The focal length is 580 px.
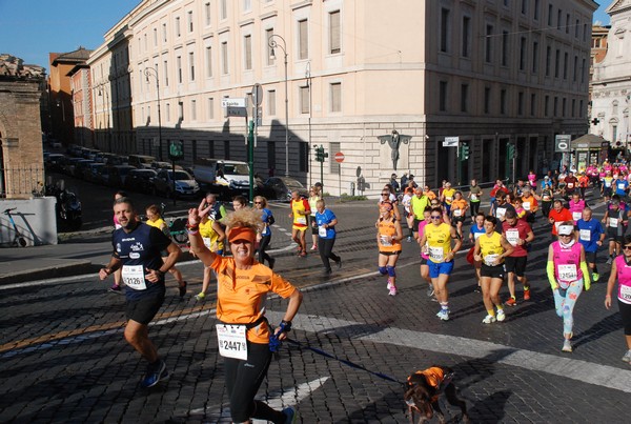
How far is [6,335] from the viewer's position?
307 inches

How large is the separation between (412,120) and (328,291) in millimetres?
24114

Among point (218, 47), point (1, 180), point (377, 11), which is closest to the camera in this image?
point (1, 180)

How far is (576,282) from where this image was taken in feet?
24.6

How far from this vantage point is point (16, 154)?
20156 mm

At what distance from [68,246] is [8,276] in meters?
5.66

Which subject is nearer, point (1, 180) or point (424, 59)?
point (1, 180)

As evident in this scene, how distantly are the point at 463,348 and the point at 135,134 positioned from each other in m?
68.8

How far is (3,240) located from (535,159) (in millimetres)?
44002

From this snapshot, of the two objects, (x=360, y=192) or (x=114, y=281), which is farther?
(x=360, y=192)

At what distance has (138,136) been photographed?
69.5 metres

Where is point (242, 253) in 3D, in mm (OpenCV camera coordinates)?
(-560, 314, 4438)

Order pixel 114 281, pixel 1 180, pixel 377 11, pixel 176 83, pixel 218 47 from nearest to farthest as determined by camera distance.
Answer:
pixel 114 281
pixel 1 180
pixel 377 11
pixel 218 47
pixel 176 83

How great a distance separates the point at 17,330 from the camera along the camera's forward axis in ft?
26.3

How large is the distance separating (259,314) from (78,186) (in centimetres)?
3992

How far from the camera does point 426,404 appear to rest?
4781mm

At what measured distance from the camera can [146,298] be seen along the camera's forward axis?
5762 mm

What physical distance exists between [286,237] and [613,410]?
13.8 meters

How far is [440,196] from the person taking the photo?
2031 centimetres

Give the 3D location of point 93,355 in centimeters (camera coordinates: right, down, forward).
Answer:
(-270, 174, 704)

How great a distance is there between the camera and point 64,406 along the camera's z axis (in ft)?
18.2

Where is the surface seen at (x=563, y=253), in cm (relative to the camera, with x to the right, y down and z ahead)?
(326, 54, 763)

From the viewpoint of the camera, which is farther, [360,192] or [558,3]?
[558,3]
